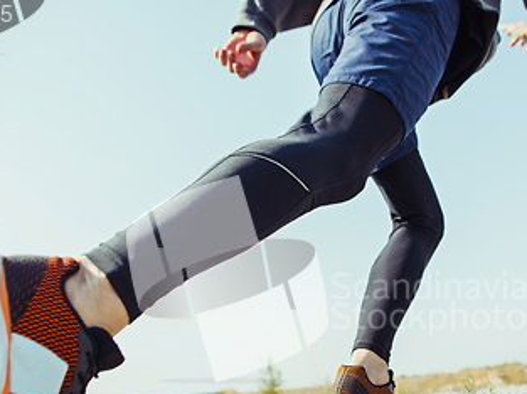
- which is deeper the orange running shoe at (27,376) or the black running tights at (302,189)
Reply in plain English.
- I think the black running tights.
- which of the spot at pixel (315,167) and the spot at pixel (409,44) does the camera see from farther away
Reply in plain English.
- It would be the spot at pixel (409,44).
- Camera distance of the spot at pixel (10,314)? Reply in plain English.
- 60.1 cm.
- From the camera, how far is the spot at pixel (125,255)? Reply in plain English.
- The spot at pixel (125,255) sits about 63.6 cm away.
